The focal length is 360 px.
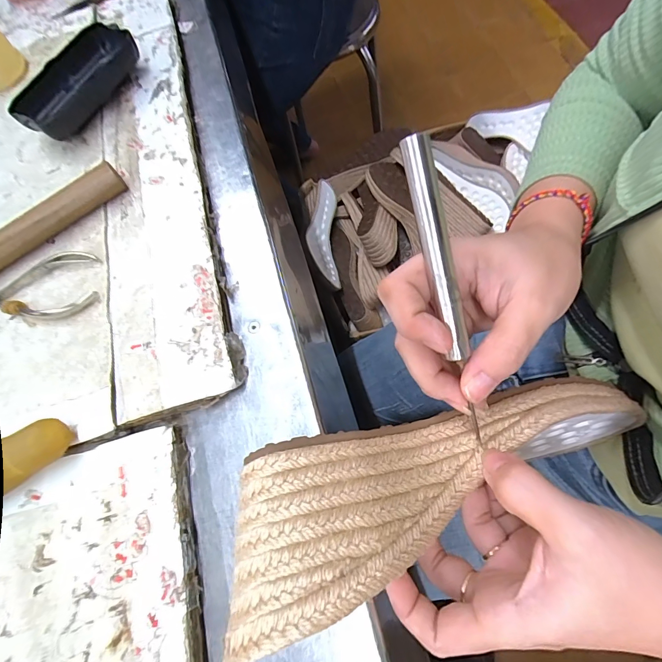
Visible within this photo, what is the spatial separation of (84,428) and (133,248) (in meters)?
0.124

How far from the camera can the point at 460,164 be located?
2.383 ft

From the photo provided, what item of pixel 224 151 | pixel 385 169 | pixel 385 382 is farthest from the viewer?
pixel 385 169

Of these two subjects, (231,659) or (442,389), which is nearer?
(231,659)

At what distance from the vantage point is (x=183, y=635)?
17.7 cm

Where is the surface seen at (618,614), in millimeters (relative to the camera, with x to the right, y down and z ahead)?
(110, 108, 135)

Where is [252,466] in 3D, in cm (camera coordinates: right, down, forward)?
(-3.5, 6.1, 16.4)

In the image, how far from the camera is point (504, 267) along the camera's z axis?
17.5cm

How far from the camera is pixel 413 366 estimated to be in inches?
7.25

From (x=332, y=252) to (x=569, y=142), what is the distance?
1.798 feet

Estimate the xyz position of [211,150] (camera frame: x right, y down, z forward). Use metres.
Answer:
(-0.100, -0.152, 0.309)

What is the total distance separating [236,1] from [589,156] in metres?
0.662

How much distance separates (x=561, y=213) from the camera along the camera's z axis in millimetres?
210

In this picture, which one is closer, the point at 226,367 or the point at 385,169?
the point at 226,367

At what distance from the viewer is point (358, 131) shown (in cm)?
140.8

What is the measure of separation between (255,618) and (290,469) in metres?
0.052

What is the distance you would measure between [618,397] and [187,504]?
0.255 metres

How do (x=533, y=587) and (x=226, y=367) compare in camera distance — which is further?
(x=226, y=367)

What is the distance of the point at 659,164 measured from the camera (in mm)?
170

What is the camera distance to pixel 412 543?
152 millimetres

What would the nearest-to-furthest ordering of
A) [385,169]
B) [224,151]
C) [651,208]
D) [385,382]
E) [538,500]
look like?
1. [538,500]
2. [651,208]
3. [224,151]
4. [385,382]
5. [385,169]

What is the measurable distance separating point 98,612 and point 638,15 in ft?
1.522

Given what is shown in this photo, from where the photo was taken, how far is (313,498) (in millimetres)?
154
